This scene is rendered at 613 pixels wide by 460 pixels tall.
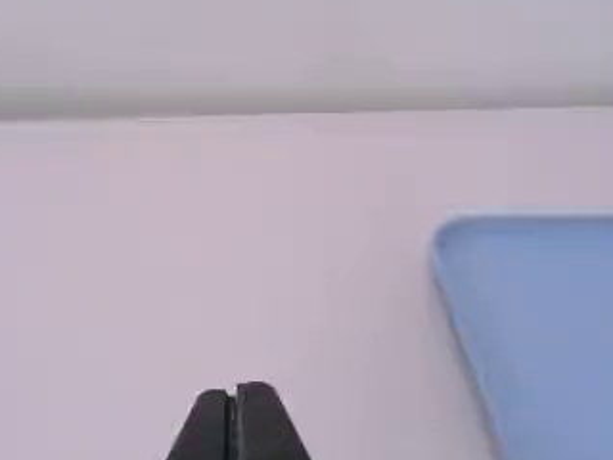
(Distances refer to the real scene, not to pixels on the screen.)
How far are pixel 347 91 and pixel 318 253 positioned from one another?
0.201m

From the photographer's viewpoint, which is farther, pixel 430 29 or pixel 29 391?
pixel 430 29

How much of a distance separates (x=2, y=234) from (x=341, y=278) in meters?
0.204

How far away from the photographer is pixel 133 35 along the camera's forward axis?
0.552 metres

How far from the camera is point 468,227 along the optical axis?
1.508ft

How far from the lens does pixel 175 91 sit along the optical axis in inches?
22.94

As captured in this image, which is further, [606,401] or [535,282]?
[535,282]

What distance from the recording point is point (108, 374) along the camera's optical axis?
36.1cm

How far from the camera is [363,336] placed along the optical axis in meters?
0.392

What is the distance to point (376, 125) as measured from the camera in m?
0.570

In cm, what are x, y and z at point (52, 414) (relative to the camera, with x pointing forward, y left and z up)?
(34.0, 11.5, -8.4)

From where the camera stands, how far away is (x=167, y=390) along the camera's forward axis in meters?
0.356

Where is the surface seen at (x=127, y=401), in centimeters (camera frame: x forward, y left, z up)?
(34.9, 8.3, -7.9)

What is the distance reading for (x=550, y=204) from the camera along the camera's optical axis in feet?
1.616

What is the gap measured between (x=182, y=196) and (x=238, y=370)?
0.503 ft

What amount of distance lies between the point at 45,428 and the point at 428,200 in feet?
0.890

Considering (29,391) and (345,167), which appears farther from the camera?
(345,167)

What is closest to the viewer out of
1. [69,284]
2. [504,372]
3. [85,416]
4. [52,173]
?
[85,416]

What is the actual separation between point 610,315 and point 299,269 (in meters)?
0.163

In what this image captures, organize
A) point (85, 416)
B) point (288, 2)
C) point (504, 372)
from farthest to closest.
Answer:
1. point (288, 2)
2. point (504, 372)
3. point (85, 416)

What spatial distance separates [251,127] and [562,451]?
316mm

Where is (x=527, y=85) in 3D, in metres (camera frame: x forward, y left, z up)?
(0.611, -0.176, 0.117)

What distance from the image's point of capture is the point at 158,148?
52.9 centimetres
